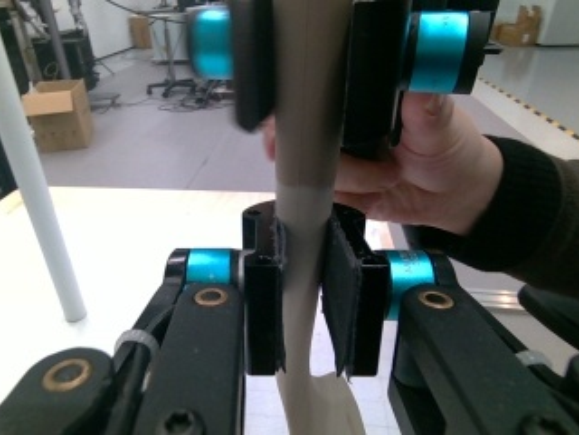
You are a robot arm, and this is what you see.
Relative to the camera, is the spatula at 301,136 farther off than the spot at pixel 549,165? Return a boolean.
false
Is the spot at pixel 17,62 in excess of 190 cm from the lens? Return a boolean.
true
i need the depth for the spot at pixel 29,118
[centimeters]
Its depth is about 215 cm.
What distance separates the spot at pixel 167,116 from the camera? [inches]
Somewhere near 116 in.
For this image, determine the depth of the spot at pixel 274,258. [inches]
Maybe 3 in.
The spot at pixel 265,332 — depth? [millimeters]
80 mm, roughly.
